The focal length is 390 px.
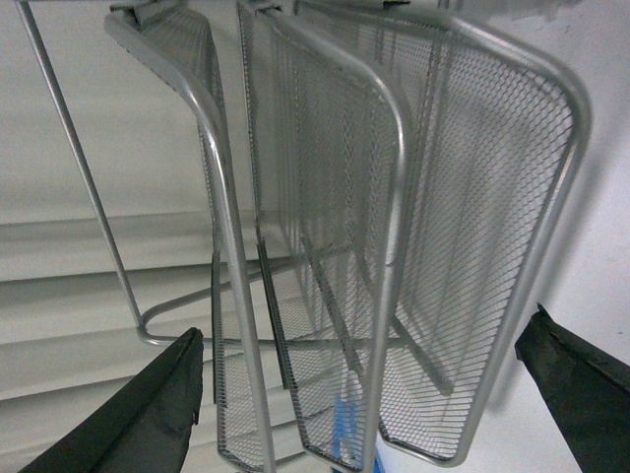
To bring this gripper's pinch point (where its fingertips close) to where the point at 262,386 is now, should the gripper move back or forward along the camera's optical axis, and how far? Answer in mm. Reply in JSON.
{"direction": "forward", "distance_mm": 67}

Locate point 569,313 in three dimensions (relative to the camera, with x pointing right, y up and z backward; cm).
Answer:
(12.4, -3.5, -18.9)

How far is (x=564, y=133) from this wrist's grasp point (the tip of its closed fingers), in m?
0.101

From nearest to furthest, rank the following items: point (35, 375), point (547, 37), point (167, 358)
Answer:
point (167, 358)
point (547, 37)
point (35, 375)

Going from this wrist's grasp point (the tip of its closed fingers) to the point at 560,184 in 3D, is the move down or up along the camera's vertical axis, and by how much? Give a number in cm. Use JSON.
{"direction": "up", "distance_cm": 4.2}

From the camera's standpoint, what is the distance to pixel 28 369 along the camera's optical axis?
0.500 meters

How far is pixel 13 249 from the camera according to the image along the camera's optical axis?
424mm

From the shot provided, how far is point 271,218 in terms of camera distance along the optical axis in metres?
0.493

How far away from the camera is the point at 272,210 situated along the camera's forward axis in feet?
1.608

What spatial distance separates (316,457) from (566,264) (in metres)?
0.189

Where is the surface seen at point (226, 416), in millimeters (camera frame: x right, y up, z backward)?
(-64, -126, -281)

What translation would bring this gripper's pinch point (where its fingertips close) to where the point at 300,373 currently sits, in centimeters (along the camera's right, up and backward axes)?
(-1.9, -8.1, -20.6)

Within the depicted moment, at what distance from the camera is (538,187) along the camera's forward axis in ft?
0.484

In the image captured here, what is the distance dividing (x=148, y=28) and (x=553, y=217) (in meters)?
0.175

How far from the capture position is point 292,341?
0.339 m

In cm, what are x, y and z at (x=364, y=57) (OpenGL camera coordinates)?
(1.5, 5.5, -11.6)

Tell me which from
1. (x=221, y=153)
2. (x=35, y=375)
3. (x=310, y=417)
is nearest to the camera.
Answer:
(x=221, y=153)

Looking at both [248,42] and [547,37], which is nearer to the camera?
[547,37]

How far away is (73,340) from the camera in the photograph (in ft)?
1.642

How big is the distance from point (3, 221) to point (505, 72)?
0.481 m

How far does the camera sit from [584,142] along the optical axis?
12.5 cm

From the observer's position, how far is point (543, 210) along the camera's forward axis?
14.1cm

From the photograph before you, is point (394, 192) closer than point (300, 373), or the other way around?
point (394, 192)

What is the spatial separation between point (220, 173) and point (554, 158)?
0.116 m

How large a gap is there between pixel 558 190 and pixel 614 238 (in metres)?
0.052

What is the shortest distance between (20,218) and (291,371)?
33.7cm
